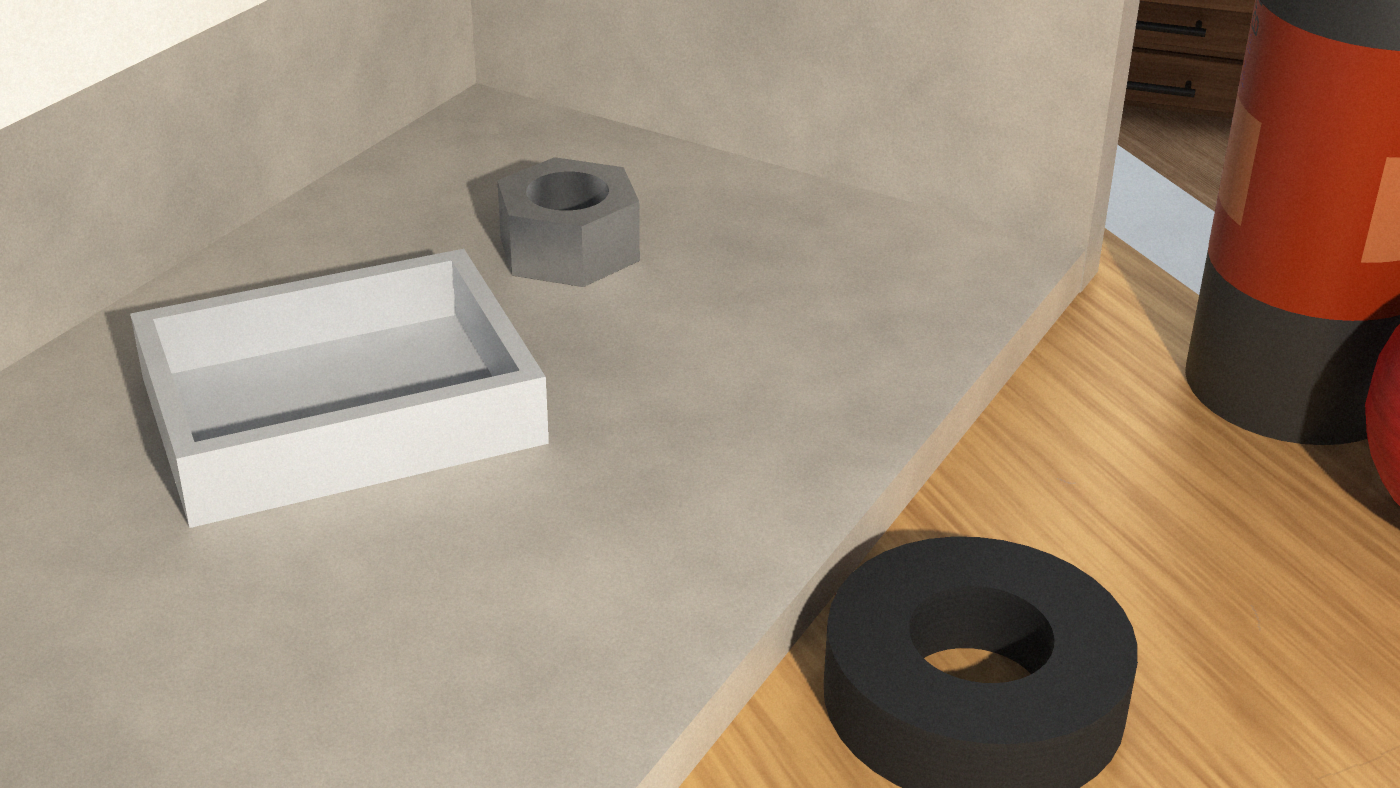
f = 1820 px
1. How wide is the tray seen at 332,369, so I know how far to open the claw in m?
0.093 metres
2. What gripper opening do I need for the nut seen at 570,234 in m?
0.041 metres
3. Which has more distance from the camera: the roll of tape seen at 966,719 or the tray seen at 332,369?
the tray
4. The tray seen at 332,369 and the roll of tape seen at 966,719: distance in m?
0.203 metres
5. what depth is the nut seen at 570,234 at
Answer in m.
0.523 metres
